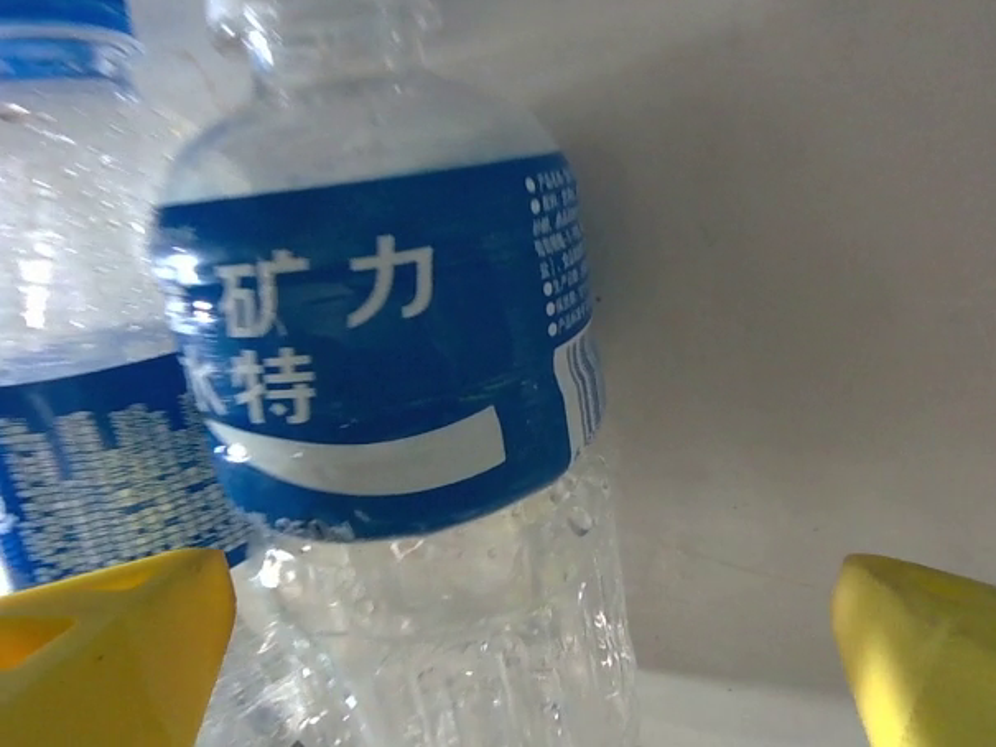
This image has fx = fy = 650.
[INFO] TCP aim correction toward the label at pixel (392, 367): left: 0.02 m; up: 0.04 m
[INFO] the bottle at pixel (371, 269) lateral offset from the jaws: left: 0.02 m
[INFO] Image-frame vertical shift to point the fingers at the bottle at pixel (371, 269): up
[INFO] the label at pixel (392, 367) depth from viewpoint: 0.08 m
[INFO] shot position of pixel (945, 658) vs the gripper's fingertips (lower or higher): lower
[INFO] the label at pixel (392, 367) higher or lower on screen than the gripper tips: higher
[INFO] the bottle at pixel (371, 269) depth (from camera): 0.07 m
